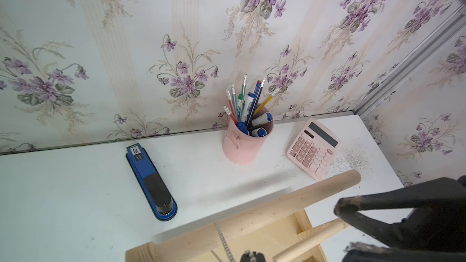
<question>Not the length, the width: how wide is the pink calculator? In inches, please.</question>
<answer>4.7</answer>
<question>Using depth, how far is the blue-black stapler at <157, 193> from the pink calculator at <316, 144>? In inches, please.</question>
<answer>16.6</answer>
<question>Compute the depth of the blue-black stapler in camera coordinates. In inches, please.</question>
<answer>12.5</answer>
